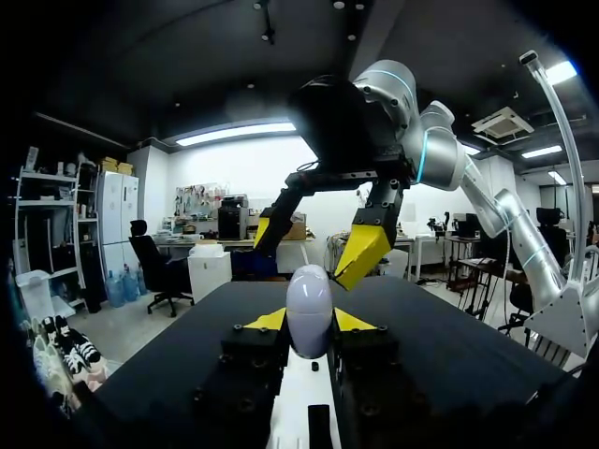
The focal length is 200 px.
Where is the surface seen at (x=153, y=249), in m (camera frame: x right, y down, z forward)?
(-1.598, 0.136, 1.493)

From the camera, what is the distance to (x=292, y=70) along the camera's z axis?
214.4 cm

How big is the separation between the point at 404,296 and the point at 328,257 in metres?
2.636

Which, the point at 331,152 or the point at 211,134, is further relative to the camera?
the point at 211,134

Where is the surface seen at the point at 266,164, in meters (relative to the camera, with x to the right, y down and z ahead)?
(-0.790, -1.205, 3.116)

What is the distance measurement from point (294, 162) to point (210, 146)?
1.685 m

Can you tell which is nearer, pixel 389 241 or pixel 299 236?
pixel 389 241

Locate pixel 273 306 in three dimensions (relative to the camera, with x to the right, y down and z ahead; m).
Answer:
(-0.104, 0.187, 0.492)

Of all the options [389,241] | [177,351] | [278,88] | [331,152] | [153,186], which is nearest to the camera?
[389,241]

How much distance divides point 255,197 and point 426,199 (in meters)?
3.029

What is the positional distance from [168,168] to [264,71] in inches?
103.35

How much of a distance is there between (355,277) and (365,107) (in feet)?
0.465

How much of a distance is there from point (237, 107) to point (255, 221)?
2020 mm

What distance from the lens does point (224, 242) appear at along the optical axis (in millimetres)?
2534

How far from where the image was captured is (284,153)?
3127mm

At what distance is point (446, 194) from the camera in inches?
125.90

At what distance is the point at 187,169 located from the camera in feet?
10.059

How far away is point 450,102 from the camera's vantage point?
2.334 metres

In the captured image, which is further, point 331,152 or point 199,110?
point 199,110

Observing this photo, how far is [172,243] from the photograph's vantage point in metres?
2.431

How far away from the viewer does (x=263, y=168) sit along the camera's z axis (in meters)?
3.115

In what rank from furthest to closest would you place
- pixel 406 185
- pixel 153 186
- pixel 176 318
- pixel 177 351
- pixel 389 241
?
pixel 153 186, pixel 176 318, pixel 177 351, pixel 406 185, pixel 389 241

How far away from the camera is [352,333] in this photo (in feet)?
0.332
